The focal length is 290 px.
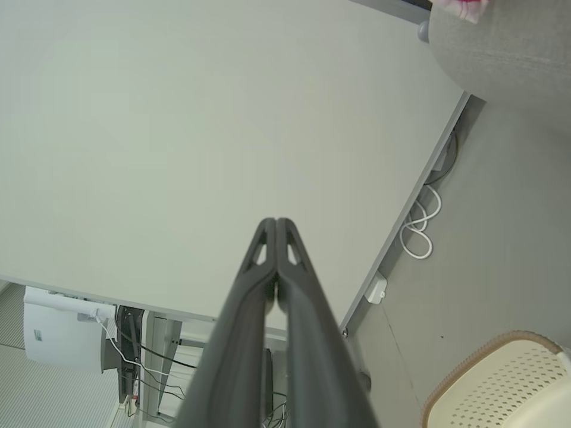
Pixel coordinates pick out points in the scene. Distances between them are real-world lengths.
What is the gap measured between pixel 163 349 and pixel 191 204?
0.837 m

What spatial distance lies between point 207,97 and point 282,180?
0.869ft

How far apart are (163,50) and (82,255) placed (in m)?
0.631

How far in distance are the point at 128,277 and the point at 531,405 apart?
98.7cm

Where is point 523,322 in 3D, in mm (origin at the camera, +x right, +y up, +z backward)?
(418, -191, -507)

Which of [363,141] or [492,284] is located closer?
[492,284]

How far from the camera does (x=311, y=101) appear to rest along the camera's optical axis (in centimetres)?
66.7

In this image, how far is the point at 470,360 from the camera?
417 millimetres

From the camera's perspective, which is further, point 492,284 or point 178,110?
point 178,110

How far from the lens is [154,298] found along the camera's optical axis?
94.0 cm

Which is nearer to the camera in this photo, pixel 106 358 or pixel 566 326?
pixel 566 326

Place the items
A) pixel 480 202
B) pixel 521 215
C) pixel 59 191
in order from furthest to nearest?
pixel 59 191 > pixel 480 202 > pixel 521 215

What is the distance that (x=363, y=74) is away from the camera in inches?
25.31

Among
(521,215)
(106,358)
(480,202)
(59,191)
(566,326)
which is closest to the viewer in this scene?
(566,326)

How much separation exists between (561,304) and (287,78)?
64.9cm

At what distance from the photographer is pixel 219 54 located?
0.611 meters

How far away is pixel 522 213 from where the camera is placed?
55.7 centimetres

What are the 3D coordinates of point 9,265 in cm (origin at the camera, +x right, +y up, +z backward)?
(-85.4, -16.0, -85.0)

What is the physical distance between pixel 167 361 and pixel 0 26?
1292mm

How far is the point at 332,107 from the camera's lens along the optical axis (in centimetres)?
67.5

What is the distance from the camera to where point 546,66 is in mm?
208

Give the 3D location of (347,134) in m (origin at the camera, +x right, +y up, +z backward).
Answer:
(0.147, 0.192, -0.707)

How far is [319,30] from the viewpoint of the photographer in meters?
0.598
